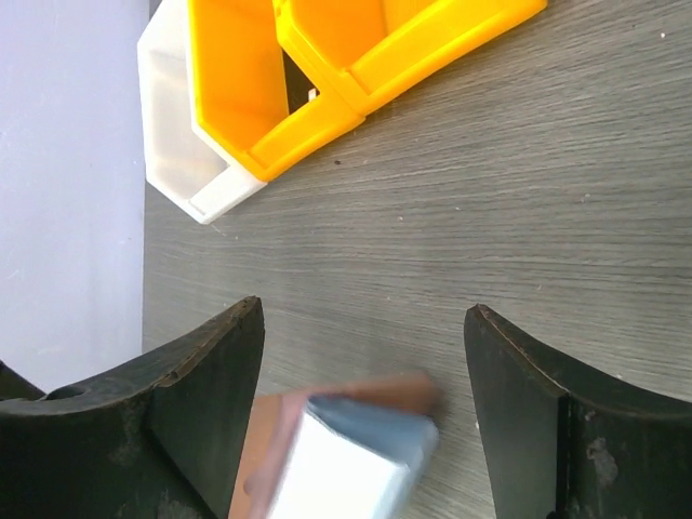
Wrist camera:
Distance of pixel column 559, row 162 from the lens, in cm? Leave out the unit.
22
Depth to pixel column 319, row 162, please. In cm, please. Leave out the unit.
37
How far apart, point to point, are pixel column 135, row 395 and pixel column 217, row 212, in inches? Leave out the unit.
15
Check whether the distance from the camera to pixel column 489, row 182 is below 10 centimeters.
No
